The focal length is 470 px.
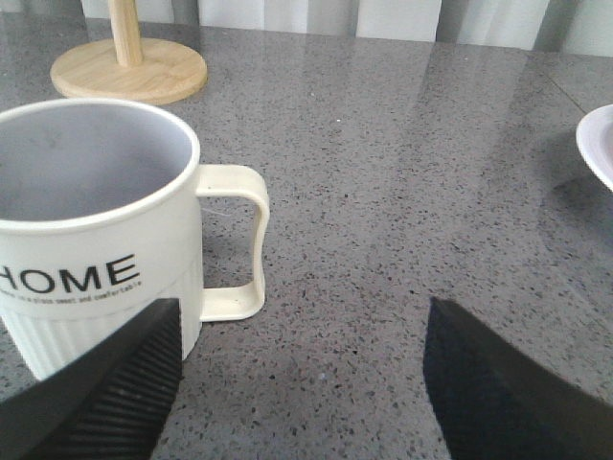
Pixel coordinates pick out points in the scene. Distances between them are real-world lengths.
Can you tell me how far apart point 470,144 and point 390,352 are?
22.0cm

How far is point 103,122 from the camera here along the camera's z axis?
19.5 cm

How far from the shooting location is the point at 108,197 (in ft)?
0.702

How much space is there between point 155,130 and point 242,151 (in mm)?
157

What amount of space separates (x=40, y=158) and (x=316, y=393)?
0.150 m

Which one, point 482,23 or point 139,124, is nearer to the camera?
point 139,124

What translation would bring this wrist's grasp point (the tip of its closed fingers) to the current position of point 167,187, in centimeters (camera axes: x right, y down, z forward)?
(-4.6, -4.2, 3.3)

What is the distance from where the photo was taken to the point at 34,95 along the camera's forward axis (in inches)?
15.46

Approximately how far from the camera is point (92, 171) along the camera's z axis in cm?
20.5

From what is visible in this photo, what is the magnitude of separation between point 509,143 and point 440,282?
0.600ft

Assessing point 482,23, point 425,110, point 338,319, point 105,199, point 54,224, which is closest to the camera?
point 54,224

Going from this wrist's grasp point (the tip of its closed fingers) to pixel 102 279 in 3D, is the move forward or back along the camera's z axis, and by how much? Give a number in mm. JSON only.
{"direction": "forward", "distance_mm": 32}

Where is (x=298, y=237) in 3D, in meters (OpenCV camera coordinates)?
(-0.007, 0.010, 0.281)

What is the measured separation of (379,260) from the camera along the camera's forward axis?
27.0cm

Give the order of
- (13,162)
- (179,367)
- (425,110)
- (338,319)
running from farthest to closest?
(425,110) → (338,319) → (13,162) → (179,367)

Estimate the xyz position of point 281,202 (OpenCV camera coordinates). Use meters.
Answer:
(-0.019, -0.011, 0.305)

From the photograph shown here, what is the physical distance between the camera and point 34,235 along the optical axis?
132 millimetres

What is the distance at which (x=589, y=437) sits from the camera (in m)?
0.062

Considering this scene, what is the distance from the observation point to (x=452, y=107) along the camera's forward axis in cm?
42.8

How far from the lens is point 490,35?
0.561 metres

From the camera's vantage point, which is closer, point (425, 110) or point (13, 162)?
point (13, 162)

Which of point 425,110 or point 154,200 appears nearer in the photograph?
point 154,200

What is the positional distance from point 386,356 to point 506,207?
15.5 cm

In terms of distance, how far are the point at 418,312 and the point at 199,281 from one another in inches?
4.45

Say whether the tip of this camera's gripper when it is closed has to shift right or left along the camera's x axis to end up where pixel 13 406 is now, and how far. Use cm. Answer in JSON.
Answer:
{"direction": "left", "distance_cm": 4.4}

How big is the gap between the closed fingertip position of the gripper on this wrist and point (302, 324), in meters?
0.116

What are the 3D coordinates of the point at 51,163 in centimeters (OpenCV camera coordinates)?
(-10.7, -2.3, 19.5)
